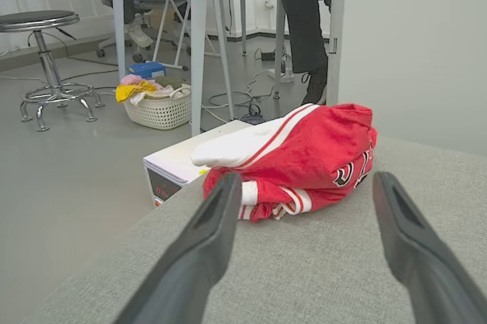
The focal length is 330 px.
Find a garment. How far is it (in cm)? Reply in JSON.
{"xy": [300, 159], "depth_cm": 31.0}
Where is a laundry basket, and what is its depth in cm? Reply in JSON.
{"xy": [157, 105], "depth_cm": 132.1}
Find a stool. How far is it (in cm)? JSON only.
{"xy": [34, 18], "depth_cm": 124.3}
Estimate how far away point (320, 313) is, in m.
0.247
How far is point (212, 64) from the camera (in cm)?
239.2
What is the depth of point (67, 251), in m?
0.821
